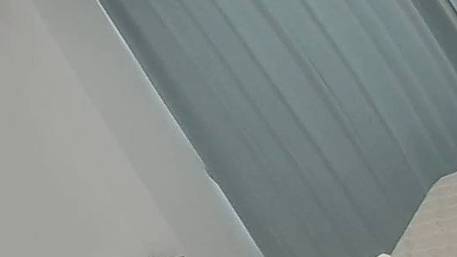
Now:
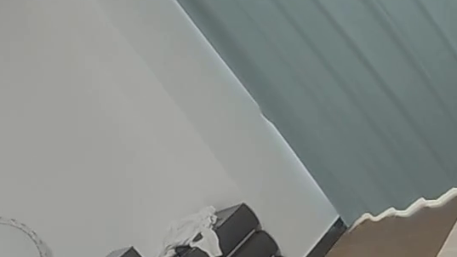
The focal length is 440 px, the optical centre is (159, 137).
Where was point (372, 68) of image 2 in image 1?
[311, 138]
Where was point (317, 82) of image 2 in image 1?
[261, 147]
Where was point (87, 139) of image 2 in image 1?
[37, 183]
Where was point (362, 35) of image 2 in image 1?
[304, 106]
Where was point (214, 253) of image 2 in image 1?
out of view
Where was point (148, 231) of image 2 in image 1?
out of view
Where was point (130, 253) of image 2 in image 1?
out of view
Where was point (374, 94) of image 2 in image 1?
[312, 161]
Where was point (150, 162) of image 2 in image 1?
[96, 210]
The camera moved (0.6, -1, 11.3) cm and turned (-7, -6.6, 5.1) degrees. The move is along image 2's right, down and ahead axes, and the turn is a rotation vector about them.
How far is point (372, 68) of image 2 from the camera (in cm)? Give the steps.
In image 1: (311, 138)
Lens distortion: too large to triangulate
Estimated depth ≈ 187.7 cm
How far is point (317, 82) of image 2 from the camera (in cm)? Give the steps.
In image 1: (261, 147)
Lens distortion: too large to triangulate
Estimated depth ≈ 215.9 cm
